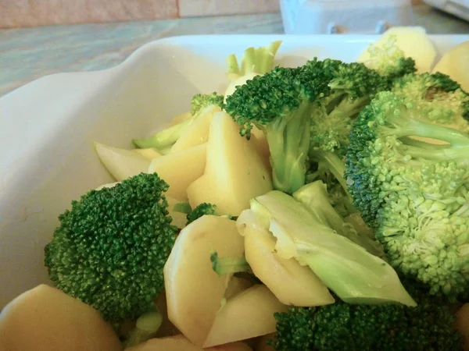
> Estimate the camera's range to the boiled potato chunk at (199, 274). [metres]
I'd estimate 0.201 m.
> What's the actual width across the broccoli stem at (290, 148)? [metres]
0.015 m, roughly.
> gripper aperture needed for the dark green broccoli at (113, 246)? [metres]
I'd say 0.040 m.
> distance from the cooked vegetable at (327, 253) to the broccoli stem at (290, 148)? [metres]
It's about 0.054 m.
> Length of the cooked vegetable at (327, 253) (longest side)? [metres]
My estimate is 0.062 m.
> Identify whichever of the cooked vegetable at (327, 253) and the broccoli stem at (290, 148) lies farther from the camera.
Farther: the broccoli stem
